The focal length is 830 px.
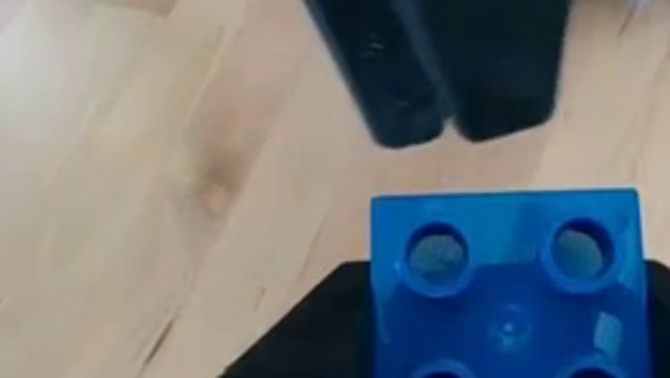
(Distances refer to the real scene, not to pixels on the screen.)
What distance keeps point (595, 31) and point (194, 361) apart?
270 mm

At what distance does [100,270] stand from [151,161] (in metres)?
0.064

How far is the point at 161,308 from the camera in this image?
1.358ft

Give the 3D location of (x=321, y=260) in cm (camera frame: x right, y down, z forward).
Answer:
(-0.5, 3.4, 41.0)

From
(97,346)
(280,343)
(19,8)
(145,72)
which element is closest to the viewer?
(280,343)

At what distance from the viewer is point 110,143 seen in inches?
18.37

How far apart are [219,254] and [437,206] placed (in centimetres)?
33.2

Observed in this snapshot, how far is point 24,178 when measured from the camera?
46.6 centimetres

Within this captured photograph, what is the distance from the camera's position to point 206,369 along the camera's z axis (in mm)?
395

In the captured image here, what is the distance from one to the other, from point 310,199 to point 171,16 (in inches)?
6.15

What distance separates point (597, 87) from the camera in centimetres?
42.6

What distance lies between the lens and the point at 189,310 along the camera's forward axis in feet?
1.346

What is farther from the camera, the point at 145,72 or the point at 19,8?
the point at 19,8

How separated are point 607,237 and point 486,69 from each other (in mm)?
25

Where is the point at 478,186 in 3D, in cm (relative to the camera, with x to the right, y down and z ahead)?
(7.3, -0.2, 41.3)

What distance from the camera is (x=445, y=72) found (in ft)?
0.322

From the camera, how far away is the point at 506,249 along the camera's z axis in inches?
3.74

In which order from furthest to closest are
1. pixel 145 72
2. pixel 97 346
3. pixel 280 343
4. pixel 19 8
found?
pixel 19 8
pixel 145 72
pixel 97 346
pixel 280 343

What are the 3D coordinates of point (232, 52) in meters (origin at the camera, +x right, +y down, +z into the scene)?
(-0.057, -0.079, 0.482)

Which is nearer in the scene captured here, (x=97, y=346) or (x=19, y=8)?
(x=97, y=346)

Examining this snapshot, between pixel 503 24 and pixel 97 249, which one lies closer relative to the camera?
pixel 503 24

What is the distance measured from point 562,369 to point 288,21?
415mm

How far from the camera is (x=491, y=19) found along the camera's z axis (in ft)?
0.314
